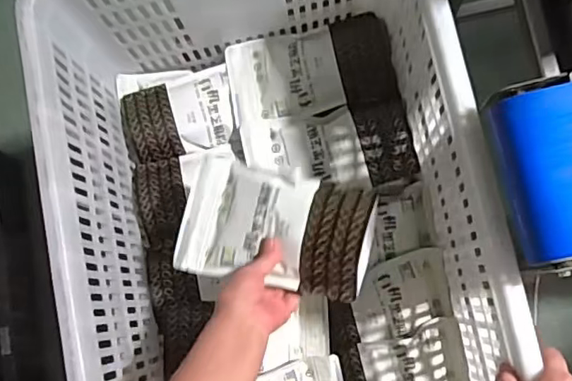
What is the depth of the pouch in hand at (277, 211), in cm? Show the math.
Edge pixels: (185, 207), (370, 251)
Physical size ≈ 21.1 cm
Apparent size = √((370 - 185)² + (251 - 207)²) = 190 px
Focal length ≈ 550 px
Depth = focal length · physical size / apparent size = 550 · 21.1 / 190 = 61.1 cm
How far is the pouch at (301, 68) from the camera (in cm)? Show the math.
Edge pixels: (230, 85), (391, 53)
Physical size ≈ 22.5 cm
Apparent size = √((391 - 230)² + (85 - 53)²) = 164 px
Depth = focal length · physical size / apparent size = 550 · 22.5 / 164 = 75.5 cm
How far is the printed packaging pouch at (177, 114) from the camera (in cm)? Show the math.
Edge pixels: (122, 130), (232, 102)
Physical size ≈ 16.2 cm
Apparent size = √((232 - 122)² + (130 - 102)²) = 114 px
Depth = focal length · physical size / apparent size = 550 · 16.2 / 114 = 78.2 cm
